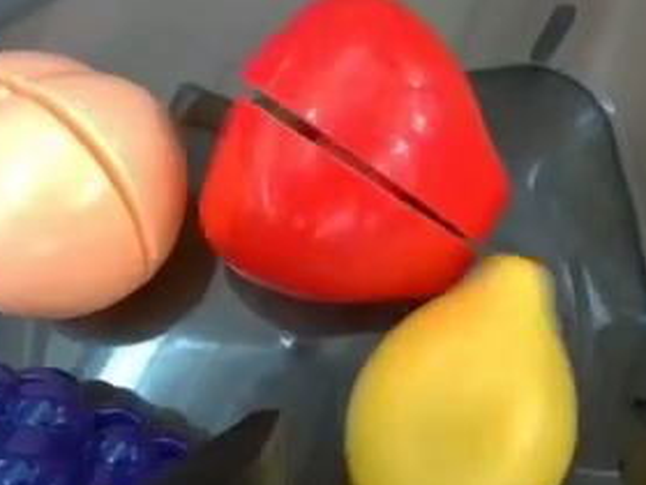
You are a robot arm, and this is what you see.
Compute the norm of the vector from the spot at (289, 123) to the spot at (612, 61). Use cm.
10.6
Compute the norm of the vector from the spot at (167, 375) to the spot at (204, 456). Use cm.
8.7
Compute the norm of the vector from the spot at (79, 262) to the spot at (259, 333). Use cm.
5.2
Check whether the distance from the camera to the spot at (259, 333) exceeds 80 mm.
Yes.
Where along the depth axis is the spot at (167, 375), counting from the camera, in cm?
17.1
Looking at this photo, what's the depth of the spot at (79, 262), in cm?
13.4
